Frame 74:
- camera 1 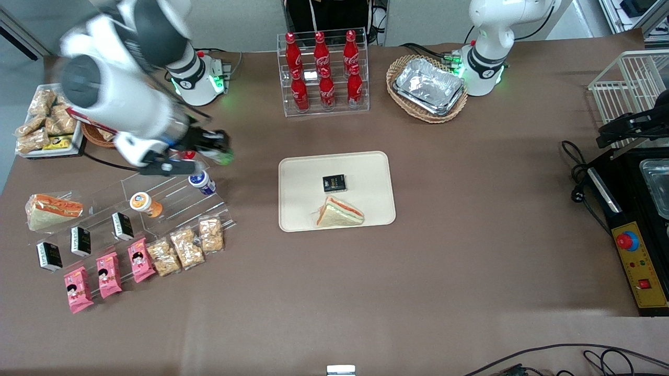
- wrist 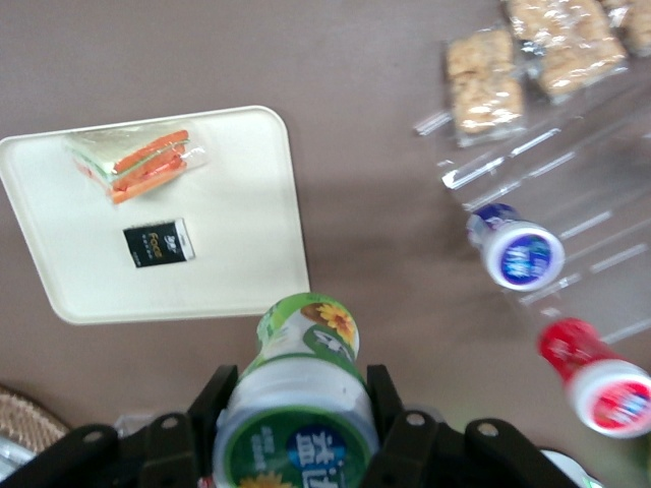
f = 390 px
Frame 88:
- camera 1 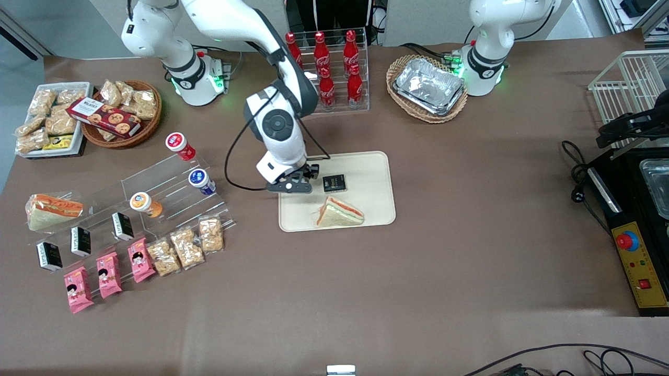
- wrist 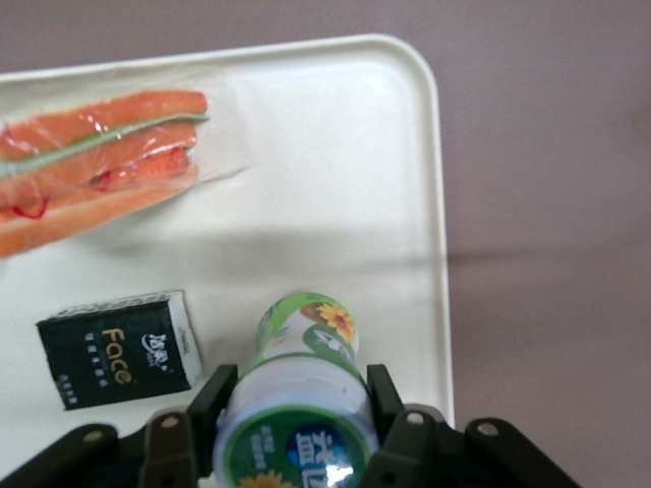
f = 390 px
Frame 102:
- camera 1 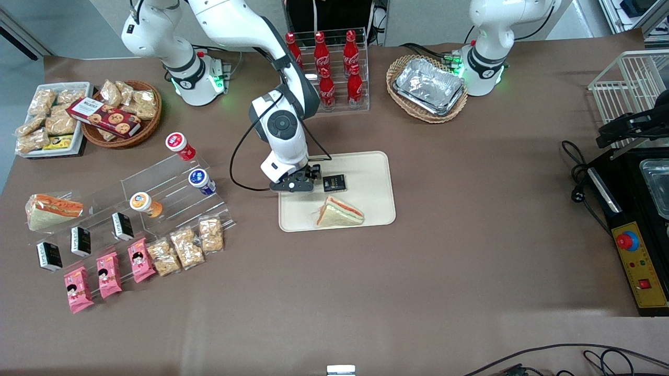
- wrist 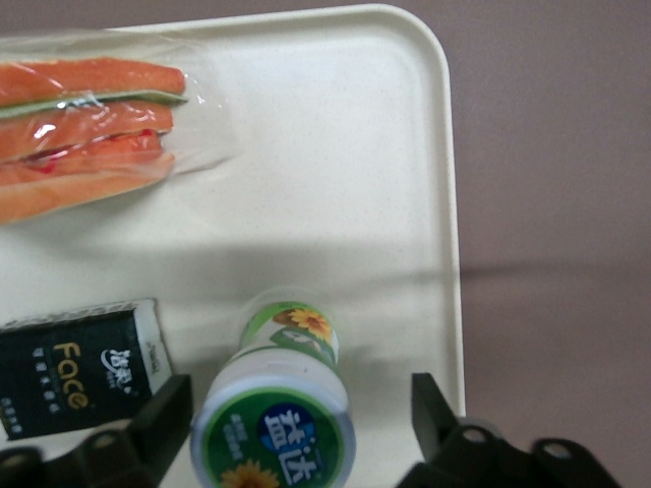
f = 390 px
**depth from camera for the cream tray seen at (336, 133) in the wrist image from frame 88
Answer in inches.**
8.6

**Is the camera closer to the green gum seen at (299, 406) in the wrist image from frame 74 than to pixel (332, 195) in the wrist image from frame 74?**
yes

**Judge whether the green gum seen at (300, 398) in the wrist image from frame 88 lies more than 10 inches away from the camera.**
no

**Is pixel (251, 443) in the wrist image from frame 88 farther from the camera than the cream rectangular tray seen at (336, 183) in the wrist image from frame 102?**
no

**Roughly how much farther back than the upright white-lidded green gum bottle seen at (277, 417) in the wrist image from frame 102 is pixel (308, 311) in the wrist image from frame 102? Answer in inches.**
2.8

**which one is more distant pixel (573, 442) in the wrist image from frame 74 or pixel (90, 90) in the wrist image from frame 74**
pixel (573, 442) in the wrist image from frame 74

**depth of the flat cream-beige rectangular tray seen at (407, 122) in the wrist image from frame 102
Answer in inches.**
7.5

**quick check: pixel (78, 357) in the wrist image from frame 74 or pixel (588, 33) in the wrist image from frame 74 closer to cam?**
pixel (588, 33) in the wrist image from frame 74

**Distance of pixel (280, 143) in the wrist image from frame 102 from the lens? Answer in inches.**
7.5

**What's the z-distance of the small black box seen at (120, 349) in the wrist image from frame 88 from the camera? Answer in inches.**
8.1

